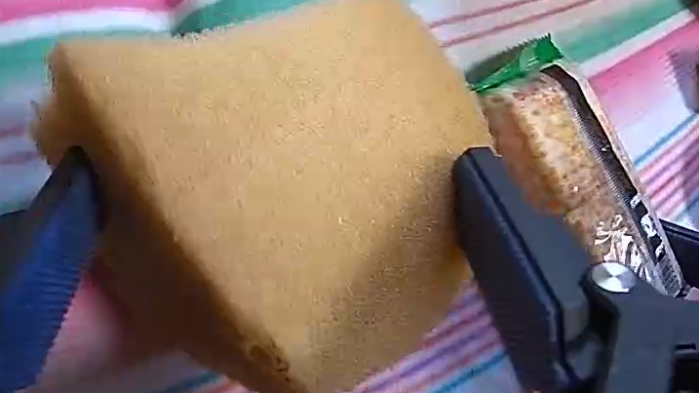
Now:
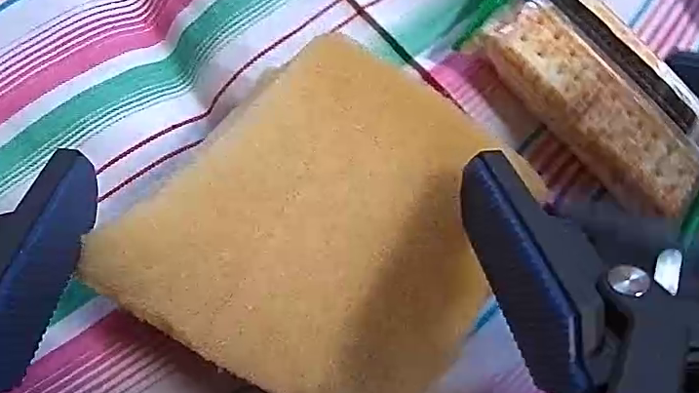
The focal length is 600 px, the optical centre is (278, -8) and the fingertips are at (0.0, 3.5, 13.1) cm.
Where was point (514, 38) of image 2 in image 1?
[527, 109]
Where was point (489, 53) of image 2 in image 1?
[499, 117]
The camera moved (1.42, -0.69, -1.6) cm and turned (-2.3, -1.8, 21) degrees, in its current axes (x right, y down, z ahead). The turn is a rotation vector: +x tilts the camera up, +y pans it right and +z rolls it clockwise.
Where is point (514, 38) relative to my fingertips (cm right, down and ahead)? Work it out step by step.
Match in image 1: (527, 109)
Lens distortion: too large to triangulate
Estimated depth ≈ 17.6 cm
Right of the camera ≈ 7.3 cm
Down from the camera ≈ 1.4 cm
From the fingertips = (right, down, depth) − fingertips = (7.3, 1.4, 17.6) − (0.0, 3.5, 13.1) = (7.3, -2.1, 4.5) cm
Between the fingers? no
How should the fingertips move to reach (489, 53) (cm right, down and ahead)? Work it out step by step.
Match in image 1: (499, 117)
Lens distortion: too large to triangulate
Estimated depth ≈ 18.0 cm
Right of the camera ≈ 6.6 cm
Down from the camera ≈ 1.9 cm
From the fingertips = (right, down, depth) − fingertips = (6.6, 1.9, 18.0) − (0.0, 3.5, 13.1) = (6.6, -1.6, 4.9) cm
Between the fingers? no
